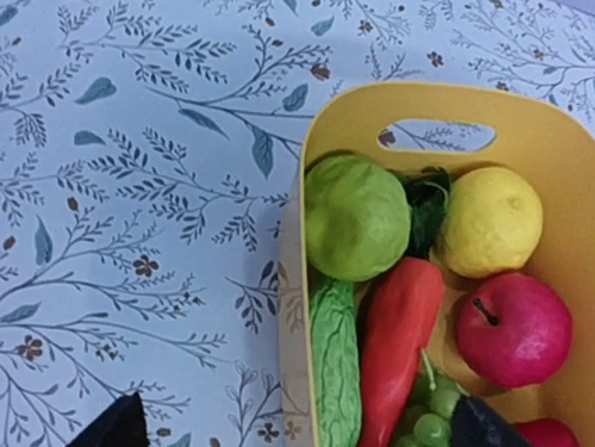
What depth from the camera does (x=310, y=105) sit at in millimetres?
355

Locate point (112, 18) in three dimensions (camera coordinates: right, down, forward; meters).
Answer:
(-0.149, -0.161, 0.338)

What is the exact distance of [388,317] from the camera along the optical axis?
271mm

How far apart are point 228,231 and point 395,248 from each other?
111mm

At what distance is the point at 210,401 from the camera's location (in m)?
0.272

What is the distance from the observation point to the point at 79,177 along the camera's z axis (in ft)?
0.965

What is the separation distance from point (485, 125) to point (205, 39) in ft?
0.726

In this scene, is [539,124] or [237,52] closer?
[539,124]

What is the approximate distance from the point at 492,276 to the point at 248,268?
0.531 ft

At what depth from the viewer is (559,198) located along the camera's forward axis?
0.290 meters

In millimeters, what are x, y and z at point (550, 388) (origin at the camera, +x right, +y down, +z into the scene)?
(172, 116, 284)

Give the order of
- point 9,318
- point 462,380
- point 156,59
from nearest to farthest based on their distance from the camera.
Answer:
1. point 9,318
2. point 462,380
3. point 156,59

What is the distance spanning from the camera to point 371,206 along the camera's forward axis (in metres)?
0.250

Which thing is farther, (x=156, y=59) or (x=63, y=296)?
(x=156, y=59)

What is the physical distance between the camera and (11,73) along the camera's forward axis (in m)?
0.304

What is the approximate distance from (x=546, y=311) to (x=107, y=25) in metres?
0.376

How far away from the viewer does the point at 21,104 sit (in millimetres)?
298

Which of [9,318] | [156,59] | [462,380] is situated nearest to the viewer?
[9,318]

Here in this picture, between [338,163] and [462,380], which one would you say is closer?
[338,163]

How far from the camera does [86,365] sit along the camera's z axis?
26.0cm

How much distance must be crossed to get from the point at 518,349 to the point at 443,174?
0.403ft

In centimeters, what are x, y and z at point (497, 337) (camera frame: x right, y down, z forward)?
(12.1, 7.1, 26.9)

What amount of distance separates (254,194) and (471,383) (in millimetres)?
201
